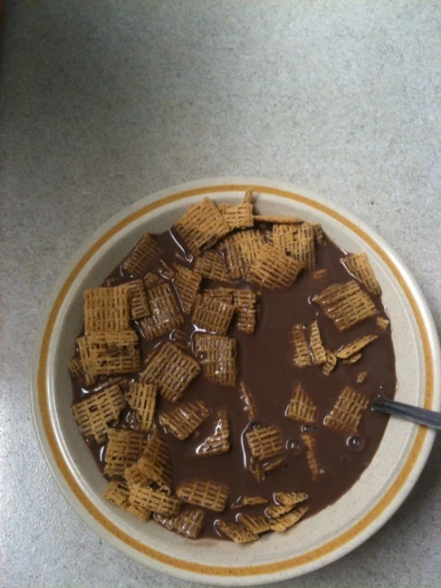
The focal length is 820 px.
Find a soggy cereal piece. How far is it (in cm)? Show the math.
Pixel: (345, 304)
Edge pixels: (313, 297), (377, 311)
Size in pixels = sqrt((377 - 313)^2 + (311 - 297)^2) = 66 px
Actual size ≈ 2.9 cm
Depth = focal length * actual size / size in pixels = 820 * 2.9 / 66 = 36.0 cm
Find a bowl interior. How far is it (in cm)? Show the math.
Pixel: (308, 527)
Edge pixels: (50, 346), (410, 445)
Size in pixels = sqrt((410 - 50)^2 + (445 - 346)^2) = 373 px
Actual size ≈ 15.8 cm
Depth = focal length * actual size / size in pixels = 820 * 15.8 / 373 = 34.7 cm
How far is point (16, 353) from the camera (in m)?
0.404
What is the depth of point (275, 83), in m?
0.432
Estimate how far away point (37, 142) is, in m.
0.426
